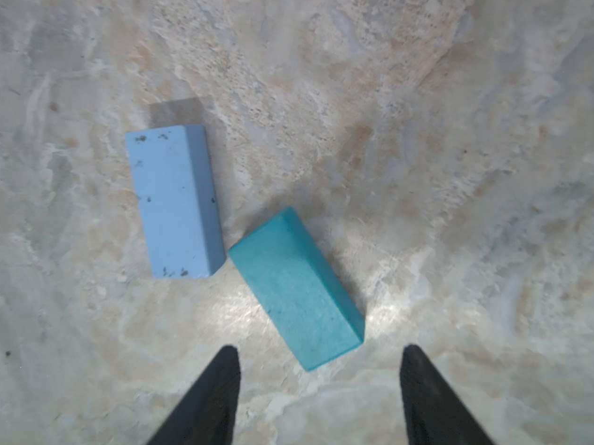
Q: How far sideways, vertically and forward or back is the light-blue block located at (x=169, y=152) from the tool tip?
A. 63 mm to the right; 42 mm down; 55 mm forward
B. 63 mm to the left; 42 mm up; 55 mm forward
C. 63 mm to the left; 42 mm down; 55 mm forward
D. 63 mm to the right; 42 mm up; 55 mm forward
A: B
